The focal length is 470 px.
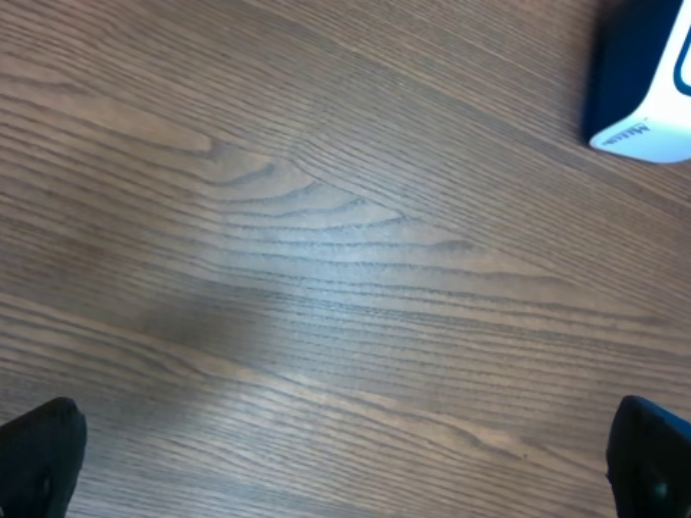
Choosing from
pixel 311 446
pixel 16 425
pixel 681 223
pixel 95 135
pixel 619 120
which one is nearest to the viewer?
pixel 16 425

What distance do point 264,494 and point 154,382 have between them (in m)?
0.10

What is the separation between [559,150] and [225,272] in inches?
10.12

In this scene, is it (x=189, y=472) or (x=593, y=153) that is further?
(x=593, y=153)

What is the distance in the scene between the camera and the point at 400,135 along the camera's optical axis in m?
0.31

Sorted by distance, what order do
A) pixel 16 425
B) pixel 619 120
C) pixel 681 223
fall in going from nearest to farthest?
pixel 16 425, pixel 619 120, pixel 681 223

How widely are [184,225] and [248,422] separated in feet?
0.41

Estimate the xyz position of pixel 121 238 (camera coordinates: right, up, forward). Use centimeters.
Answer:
(-12.9, 1.2, 26.4)

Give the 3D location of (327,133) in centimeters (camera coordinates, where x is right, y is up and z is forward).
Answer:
(-1.2, 8.1, 30.0)

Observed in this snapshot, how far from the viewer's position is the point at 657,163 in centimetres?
37.5

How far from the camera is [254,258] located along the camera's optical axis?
0.28m

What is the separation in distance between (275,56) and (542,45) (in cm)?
19.9

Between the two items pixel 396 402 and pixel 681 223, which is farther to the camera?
pixel 681 223

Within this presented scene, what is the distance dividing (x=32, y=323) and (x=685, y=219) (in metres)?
0.47

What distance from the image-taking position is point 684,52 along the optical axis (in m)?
0.29

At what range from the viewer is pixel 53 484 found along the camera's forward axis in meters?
0.08

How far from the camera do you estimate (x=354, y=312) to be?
0.997ft

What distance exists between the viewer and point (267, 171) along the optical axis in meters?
0.29

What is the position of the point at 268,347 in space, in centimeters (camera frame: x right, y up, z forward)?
(-4.8, -5.5, 28.8)

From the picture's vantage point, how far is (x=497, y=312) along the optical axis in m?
0.33

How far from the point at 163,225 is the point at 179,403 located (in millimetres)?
106

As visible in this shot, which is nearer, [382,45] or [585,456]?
[382,45]

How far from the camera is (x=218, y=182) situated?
280mm
